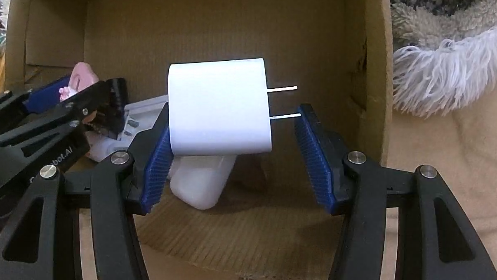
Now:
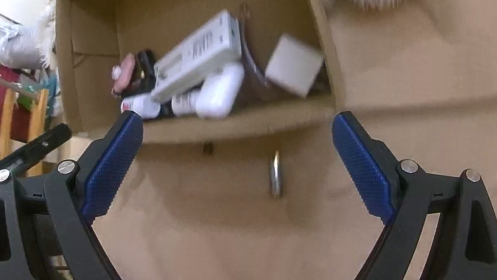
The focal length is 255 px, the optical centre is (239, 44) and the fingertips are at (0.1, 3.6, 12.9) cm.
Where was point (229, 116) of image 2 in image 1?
[209, 210]
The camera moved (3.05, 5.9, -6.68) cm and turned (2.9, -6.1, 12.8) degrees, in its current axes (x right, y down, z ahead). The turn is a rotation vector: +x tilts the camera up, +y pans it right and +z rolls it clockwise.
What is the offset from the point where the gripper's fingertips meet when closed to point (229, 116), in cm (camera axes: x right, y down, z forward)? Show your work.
Match in image 1: (209, 210)
Lens distortion: too large to triangulate
Estimated depth: about 20.9 cm
Right of the camera: about -0.9 cm
Down from the camera: about 6.1 cm
Offset = (right, down, depth) - fingertips = (-0.9, 6.1, 20.9) - (0.1, 3.6, 12.9) = (-1.0, 2.5, 8.0) cm
Would closing now pinch that exact spot? no
